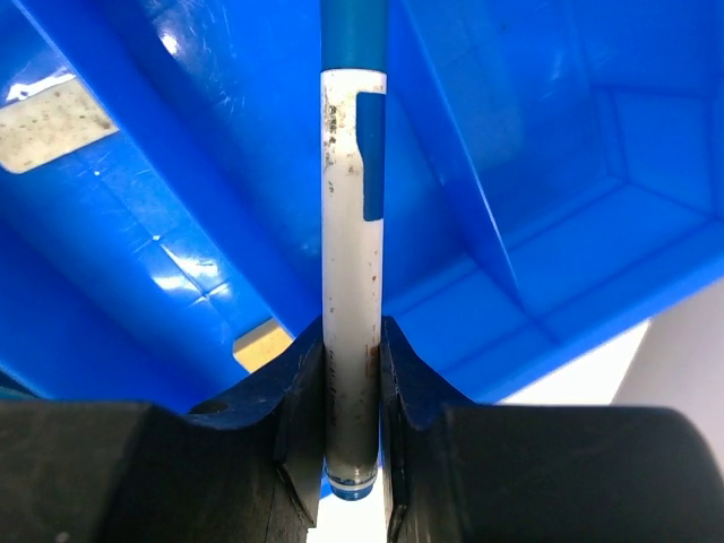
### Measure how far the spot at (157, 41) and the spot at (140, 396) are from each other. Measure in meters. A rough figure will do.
0.14

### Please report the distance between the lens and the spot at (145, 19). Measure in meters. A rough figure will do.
0.15

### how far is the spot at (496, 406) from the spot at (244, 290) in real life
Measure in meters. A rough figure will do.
0.19

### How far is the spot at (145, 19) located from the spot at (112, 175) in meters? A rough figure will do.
0.06

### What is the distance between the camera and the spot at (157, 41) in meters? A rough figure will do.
0.16

